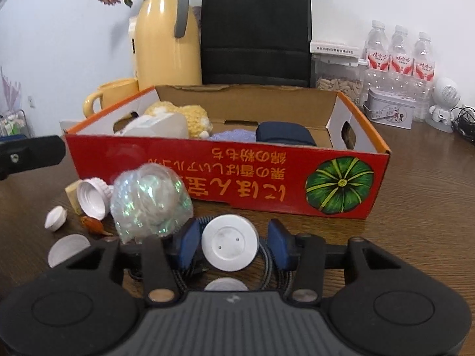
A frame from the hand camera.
Let me know whether the white disc exceeds 20mm in width. (yes/no)
Yes
At what distance from the camera does the table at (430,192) appear?
229mm
Distance of the table relative to the crinkled bag at (150,202)?
310mm
Which one is more in the foreground, the red box or the white disc?
The white disc
